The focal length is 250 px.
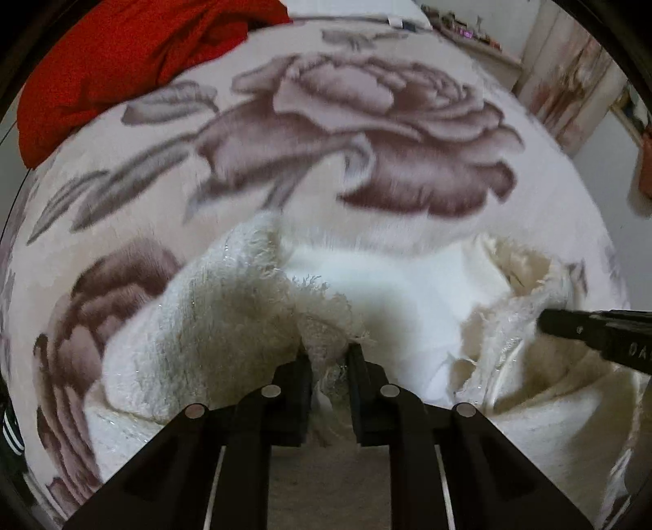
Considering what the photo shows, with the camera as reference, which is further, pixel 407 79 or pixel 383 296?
pixel 407 79

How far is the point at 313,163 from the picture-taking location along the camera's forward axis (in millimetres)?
210

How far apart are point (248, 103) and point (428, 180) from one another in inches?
9.32

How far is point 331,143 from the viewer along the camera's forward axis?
0.220m

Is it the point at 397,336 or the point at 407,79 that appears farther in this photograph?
the point at 407,79

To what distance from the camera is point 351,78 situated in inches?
10.83

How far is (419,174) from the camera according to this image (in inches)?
8.29

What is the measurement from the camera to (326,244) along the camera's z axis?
0.180 m

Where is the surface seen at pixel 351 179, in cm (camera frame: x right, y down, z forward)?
(2.0, -8.6, 20.3)

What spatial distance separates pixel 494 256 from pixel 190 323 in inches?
8.49

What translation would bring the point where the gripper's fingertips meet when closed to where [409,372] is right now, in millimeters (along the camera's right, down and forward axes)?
(48, 20, 3)

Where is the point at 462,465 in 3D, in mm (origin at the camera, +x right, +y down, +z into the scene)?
(37, 51, 46)

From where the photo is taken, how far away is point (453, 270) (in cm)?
16.5

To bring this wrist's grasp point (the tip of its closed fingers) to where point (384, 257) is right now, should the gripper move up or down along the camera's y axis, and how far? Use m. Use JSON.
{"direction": "up", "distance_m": 0.050}

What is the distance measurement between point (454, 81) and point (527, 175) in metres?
0.241

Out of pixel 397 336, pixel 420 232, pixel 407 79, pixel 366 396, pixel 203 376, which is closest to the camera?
pixel 366 396

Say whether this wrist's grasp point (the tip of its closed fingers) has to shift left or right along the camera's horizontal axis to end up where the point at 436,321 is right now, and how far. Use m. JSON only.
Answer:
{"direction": "right", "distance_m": 0.070}

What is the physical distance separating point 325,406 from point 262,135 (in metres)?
0.249

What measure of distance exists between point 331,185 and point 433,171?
10.5 centimetres

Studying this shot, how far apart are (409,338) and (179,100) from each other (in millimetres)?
429

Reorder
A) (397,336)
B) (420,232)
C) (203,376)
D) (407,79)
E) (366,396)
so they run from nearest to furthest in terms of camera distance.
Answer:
1. (366,396)
2. (203,376)
3. (397,336)
4. (420,232)
5. (407,79)

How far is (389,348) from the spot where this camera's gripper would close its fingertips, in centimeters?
3.9

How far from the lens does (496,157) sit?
0.233 m

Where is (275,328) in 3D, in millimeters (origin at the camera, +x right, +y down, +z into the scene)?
(-25, 24, 118)

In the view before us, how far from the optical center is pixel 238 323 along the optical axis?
4.52 inches

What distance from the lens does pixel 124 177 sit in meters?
0.204
